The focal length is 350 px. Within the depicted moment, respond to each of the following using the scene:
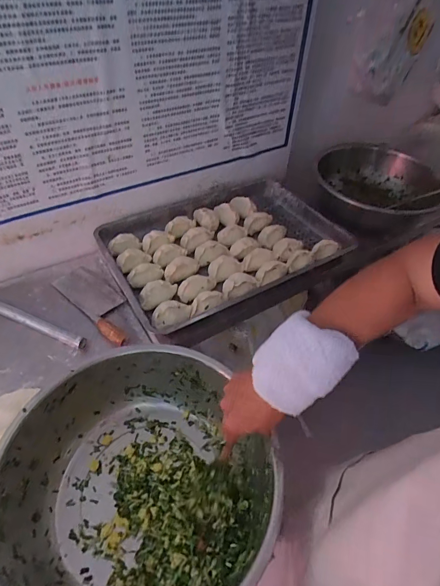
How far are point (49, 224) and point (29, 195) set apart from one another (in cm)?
8.9

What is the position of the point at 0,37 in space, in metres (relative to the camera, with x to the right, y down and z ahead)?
(-0.365, -0.424, 0.587)

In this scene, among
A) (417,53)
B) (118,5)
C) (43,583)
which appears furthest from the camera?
(417,53)

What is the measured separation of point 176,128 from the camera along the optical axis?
86.1cm

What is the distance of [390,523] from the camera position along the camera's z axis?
0.997 ft

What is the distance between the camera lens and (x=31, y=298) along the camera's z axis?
2.741 ft

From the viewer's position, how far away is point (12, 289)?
84.9cm

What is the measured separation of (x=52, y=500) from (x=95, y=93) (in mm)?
752

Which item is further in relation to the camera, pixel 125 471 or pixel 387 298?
pixel 125 471

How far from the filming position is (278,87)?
3.045 ft

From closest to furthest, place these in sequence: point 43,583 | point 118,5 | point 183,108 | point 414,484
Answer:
point 414,484, point 43,583, point 118,5, point 183,108

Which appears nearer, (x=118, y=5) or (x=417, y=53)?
(x=118, y=5)

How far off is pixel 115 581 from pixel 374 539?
388 mm

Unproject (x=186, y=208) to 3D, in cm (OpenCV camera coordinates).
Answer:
(-9.6, -24.3, 101.4)

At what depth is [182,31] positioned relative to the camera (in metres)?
0.723

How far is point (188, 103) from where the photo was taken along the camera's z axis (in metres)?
0.833

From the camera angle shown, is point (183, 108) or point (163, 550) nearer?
point (163, 550)

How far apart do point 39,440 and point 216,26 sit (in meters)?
0.866

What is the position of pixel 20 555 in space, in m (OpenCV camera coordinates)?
(-0.263, 0.346, 0.466)

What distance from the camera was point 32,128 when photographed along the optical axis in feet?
2.291

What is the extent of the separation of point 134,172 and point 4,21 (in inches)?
14.33

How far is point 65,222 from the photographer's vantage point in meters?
0.876

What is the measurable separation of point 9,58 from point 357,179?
973mm
